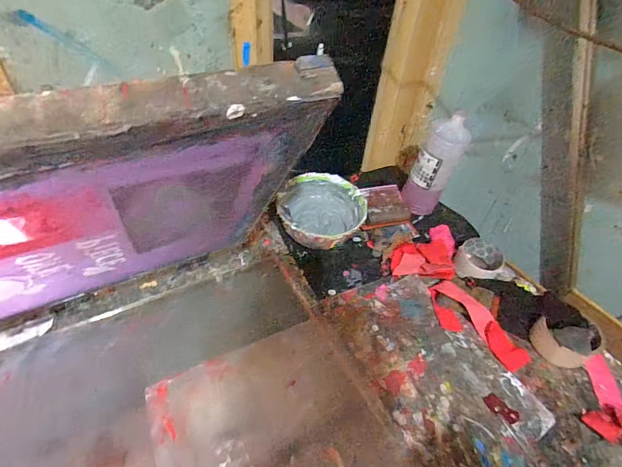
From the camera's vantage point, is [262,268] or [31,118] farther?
[262,268]

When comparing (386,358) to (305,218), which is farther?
(305,218)

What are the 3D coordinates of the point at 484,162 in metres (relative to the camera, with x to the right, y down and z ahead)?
(0.514, -0.211, 1.076)

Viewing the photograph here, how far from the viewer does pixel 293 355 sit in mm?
566

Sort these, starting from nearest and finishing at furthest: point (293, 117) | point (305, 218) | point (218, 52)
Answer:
point (293, 117) → point (218, 52) → point (305, 218)

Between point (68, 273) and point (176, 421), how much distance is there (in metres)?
0.241

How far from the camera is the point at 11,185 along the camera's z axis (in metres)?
0.235

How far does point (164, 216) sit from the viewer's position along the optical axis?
40.4 centimetres

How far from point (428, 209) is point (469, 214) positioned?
40.7 cm

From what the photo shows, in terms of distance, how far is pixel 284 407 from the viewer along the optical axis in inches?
20.08

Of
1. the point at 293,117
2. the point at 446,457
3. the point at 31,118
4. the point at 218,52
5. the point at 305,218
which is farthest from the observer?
the point at 305,218

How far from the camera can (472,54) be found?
100.2cm

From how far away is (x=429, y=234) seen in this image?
78.3 cm

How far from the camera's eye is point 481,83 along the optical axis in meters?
1.018

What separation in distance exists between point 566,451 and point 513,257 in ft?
2.102

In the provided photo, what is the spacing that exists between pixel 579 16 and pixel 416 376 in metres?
0.753

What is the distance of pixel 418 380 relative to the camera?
55.5 centimetres

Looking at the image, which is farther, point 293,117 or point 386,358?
point 386,358

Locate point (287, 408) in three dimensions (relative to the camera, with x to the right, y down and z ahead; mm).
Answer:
(-34, 246, 509)

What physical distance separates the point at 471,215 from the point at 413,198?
0.418m

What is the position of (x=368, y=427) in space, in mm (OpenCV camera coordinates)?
(79, 267, 499)

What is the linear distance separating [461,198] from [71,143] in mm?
1142

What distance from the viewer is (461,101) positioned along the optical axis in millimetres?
1082
